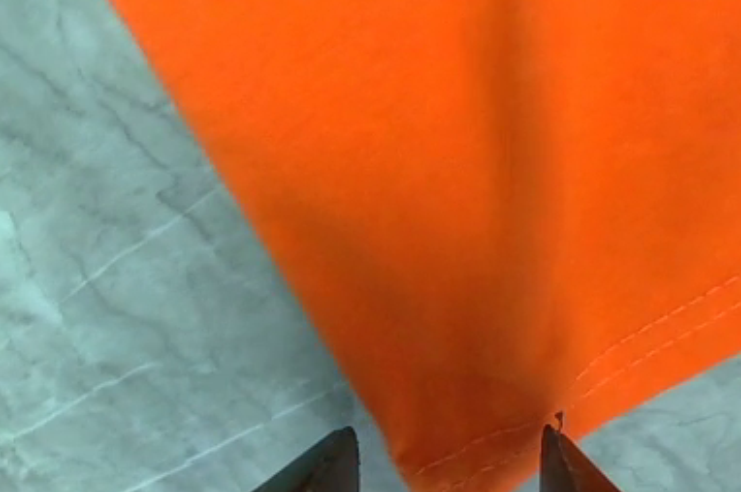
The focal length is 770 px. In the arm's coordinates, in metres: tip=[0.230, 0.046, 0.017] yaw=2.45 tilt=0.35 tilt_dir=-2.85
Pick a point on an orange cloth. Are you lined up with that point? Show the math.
Orange cloth: pixel (555, 146)
Where the gripper would land: (441, 429)
Gap right in the picture ≈ 0.020 m
Gap up in the picture ≈ 0.057 m
Picture right, in the arm's axes = (cos(yaw), sin(yaw)) = (cos(2.45), sin(2.45)) = (-0.770, 0.638)
Picture up, in the arm's axes = (-sin(yaw), cos(yaw)) = (-0.638, -0.770)
Move = gap right × picture right + gap up × picture up = 0.020 × (-0.770, 0.638) + 0.057 × (-0.638, -0.770) = (-0.052, -0.031) m
New position = tip + move = (0.230, 0.046) + (-0.052, -0.031) = (0.178, 0.015) m
Length of the move = √((-0.052)² + (-0.031)²) = 0.061 m
Lined up (within 0.02 m)? 0.061 ≥ 0.02, so no
